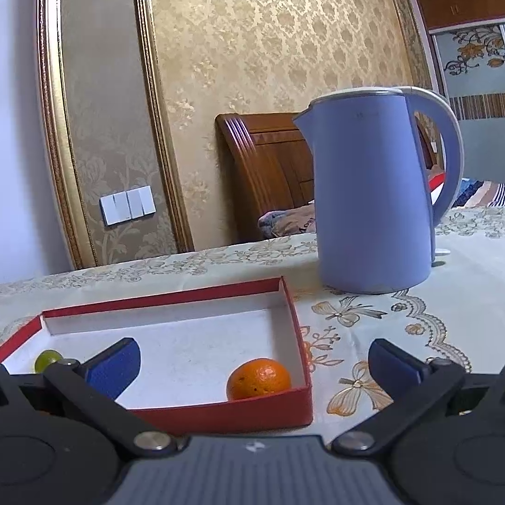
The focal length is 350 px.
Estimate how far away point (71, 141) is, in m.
0.91
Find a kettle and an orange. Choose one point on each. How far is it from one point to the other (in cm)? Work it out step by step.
Kettle: pixel (376, 214), depth ≈ 37.0 cm
Orange: pixel (259, 376), depth ≈ 21.4 cm
Offset across the image ≈ 18.2 cm
Depth offset = 37.0 - 21.4 = 15.6 cm
Distance = sqrt(offset across the image^2 + depth offset^2) = sqrt(18.2^2 + 15.6^2) = 24.0 cm
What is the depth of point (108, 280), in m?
0.61
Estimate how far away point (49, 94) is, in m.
0.83
